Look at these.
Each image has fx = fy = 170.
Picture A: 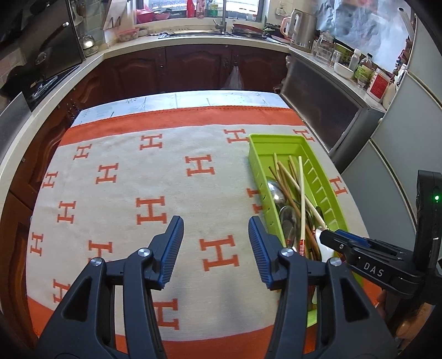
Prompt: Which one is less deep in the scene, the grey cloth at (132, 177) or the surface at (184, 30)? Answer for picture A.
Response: The grey cloth at (132, 177)

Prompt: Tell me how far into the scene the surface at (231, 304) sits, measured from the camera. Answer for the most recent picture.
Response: 16.4 centimetres

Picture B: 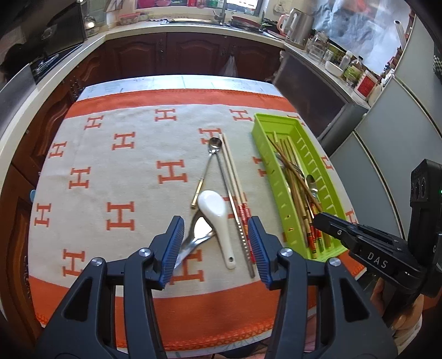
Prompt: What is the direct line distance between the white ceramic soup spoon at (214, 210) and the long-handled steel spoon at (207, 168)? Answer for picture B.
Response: 8.1 centimetres

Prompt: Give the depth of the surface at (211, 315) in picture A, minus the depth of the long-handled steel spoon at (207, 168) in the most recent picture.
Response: -13.2 centimetres

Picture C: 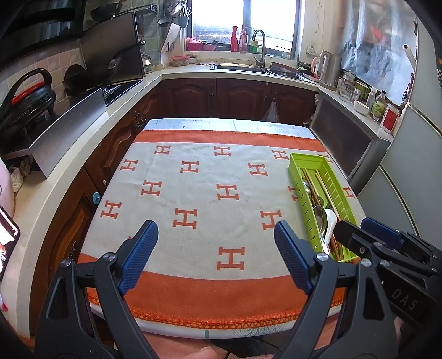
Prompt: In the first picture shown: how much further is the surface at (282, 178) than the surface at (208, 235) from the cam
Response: 5.3 centimetres

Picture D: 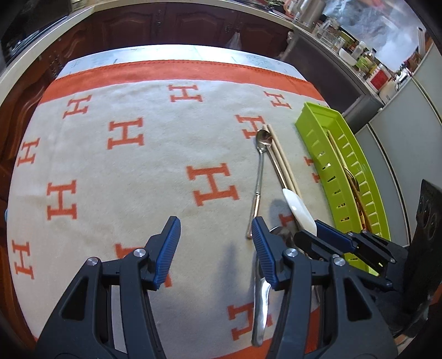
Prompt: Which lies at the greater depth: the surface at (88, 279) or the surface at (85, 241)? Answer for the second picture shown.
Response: The surface at (85, 241)

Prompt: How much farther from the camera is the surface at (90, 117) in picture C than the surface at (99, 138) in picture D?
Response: 24.0 centimetres

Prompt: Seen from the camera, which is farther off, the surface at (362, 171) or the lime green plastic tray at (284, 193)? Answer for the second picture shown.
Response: The surface at (362, 171)

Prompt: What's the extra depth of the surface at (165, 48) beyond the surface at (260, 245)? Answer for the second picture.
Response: 62.6 centimetres

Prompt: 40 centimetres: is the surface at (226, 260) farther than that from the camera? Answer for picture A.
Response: No

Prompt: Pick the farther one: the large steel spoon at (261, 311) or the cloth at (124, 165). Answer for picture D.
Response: The cloth

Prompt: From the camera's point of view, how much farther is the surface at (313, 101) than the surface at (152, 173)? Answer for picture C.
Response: 60.8 centimetres

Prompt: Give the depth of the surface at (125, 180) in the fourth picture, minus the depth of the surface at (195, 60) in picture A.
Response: -61.0 centimetres

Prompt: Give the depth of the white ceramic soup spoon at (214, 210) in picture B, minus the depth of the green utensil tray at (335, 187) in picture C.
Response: -11.8 centimetres

